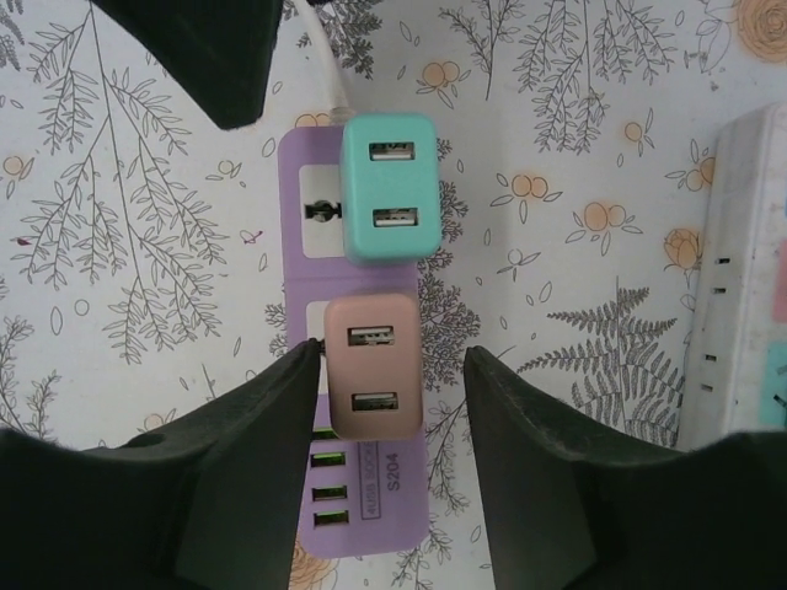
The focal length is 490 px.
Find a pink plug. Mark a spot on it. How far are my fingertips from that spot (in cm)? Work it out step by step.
Where the fingertips would meet: at (390, 355), depth ≈ 14.9 cm
Pink plug: at (373, 366), depth ≈ 13.0 cm
Forward = object depth - fingertip depth = 13.0 - 14.9 = -1.9 cm
Right of the fingertips ≈ -0.4 cm
Down from the fingertips ≈ 0.1 cm
Distance = sqrt(forward^2 + right^2 + down^2) = sqrt((-1.9)^2 + (-0.4)^2 + 0.1^2) = 1.9 cm
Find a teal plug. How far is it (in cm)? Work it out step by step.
Location: (389, 188)
Edges: (387, 114), (393, 261)
Size in the image = sqrt((393 - 387)^2 + (261 - 114)^2) = 147 px
Actual size ≈ 4.0 cm
Depth = focal length * actual size / size in the image = 490 * 4.0 / 147 = 13.3 cm
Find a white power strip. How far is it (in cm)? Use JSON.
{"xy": [739, 271], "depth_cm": 19.5}
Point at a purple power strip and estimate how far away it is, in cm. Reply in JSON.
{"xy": [308, 165], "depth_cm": 17.4}
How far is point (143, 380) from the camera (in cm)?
19.9
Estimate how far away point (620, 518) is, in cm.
5.1
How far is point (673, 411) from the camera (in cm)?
22.1
